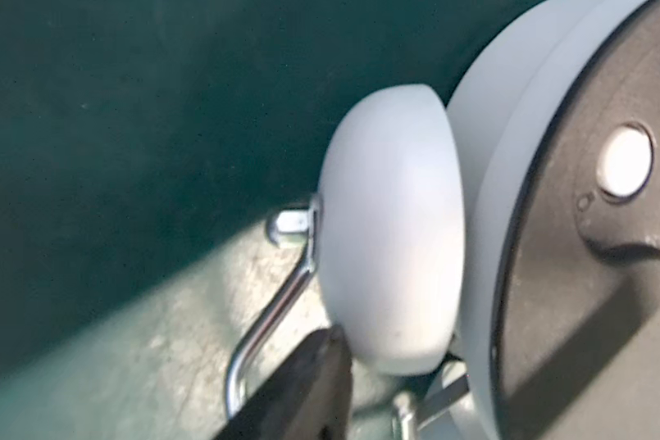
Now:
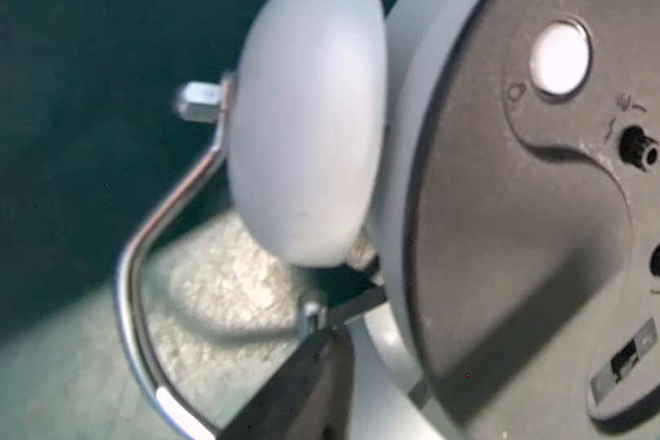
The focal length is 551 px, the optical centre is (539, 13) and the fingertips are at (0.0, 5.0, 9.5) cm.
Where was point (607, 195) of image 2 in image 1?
out of view
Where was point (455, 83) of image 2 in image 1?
[531, 212]
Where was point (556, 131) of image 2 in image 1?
[623, 231]
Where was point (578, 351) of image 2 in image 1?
[651, 427]
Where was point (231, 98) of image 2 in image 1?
[318, 222]
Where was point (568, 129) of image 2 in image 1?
[634, 226]
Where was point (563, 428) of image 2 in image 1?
out of view
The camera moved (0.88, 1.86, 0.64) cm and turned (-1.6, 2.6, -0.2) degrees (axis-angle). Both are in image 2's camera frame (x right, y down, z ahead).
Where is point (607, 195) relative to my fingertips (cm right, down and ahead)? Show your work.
Same point in image 1: out of view, so can't triangulate
Estimated depth ~ 11.0 cm
Right of the camera ~ 1.3 cm
Down from the camera ~ 3.4 cm
Offset = (right, down, depth) - fingertips = (1.3, 3.4, 11.0) - (0.0, 5.0, 9.5) = (1.3, -1.6, 1.5) cm
Would the fingertips close on that exact spot? no
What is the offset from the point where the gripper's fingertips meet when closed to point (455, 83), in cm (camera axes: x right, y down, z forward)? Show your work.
Same point in image 1: (531, 212)
Lens distortion: small, but non-square pixels can throw off triangulation
Estimated depth ~ 8.7 cm
Right of the camera = (x - centre x) * depth / focal length = (455 - 539) * 8.7 / 551 = -1.3 cm
Down from the camera = (y - centre y) * depth / focal length = (83 - 13) * 8.7 / 551 = 1.1 cm
Offset = (right, down, depth) - fingertips = (-1.3, 1.1, 8.7) - (0.0, 5.0, 9.5) = (-1.3, -3.9, -0.8) cm
Would the fingertips close on that exact spot? no
